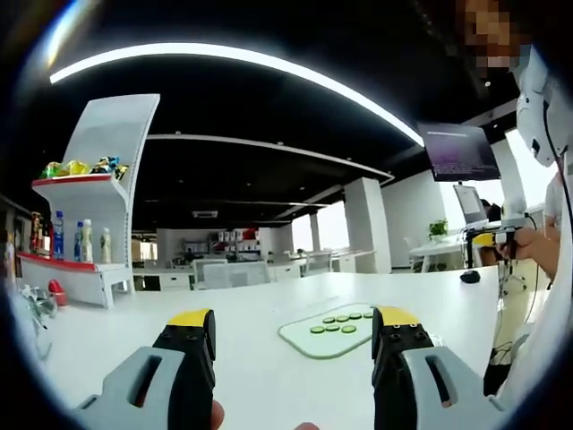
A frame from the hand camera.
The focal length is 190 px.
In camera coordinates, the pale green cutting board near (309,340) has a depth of 32.9 cm.
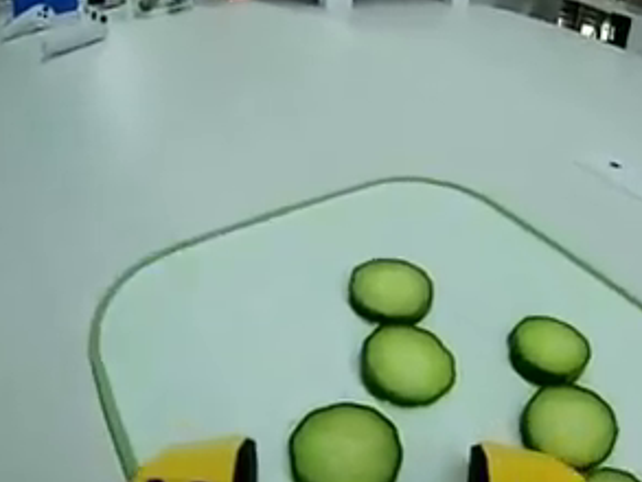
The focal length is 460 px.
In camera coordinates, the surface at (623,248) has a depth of 21.0 cm.
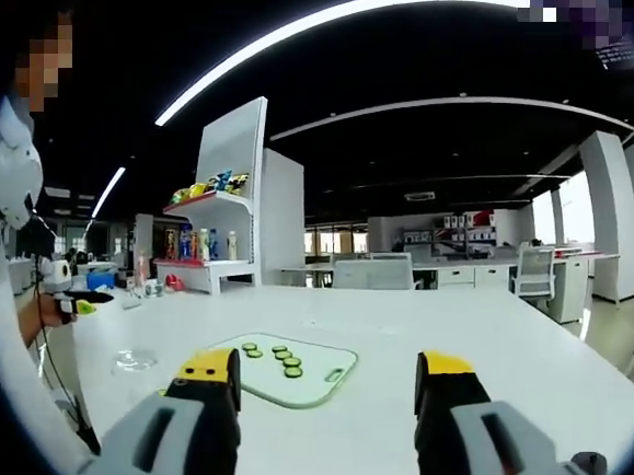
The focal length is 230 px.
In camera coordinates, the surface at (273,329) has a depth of 57.2 cm.
